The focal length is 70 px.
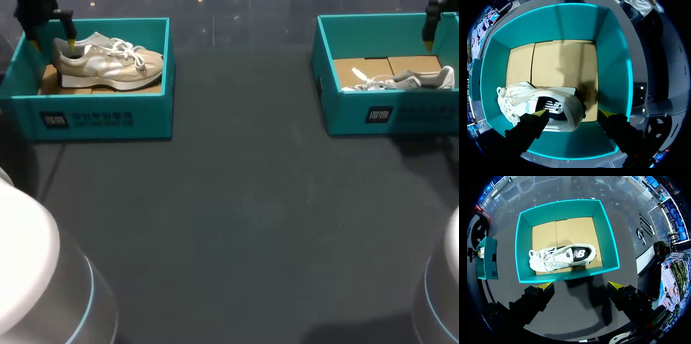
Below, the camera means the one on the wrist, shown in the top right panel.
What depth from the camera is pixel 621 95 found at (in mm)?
105

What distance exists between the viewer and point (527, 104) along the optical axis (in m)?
0.112

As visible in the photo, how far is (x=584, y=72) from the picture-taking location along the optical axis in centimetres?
21.8

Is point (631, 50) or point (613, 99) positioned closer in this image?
point (613, 99)

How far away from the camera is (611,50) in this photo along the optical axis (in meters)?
0.128

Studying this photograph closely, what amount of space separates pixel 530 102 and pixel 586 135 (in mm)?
142

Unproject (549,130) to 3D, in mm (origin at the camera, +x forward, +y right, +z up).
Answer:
(116, -54, -92)

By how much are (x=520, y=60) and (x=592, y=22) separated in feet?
0.881

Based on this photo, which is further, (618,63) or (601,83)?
(601,83)

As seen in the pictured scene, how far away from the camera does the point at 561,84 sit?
21.3cm

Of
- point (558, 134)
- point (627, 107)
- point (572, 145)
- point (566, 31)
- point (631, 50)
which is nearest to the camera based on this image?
point (627, 107)

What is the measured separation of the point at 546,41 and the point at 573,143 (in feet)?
0.998

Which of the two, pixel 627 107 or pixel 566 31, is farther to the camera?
pixel 566 31

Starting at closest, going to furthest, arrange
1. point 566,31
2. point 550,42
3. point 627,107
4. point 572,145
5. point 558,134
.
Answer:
point 627,107 → point 572,145 → point 558,134 → point 566,31 → point 550,42

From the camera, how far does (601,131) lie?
15.2 cm

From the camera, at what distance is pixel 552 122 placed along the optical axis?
5.42 inches

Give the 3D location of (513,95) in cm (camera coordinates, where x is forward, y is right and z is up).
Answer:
(11.7, -13.7, -2.7)

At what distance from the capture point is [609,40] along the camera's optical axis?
12.6 centimetres

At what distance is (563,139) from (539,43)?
0.297 m

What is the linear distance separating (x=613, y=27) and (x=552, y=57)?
0.189m

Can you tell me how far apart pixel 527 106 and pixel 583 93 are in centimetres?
15.5

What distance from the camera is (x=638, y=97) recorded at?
0.233m

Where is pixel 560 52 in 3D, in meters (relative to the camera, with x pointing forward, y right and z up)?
(0.215, -0.051, 0.098)
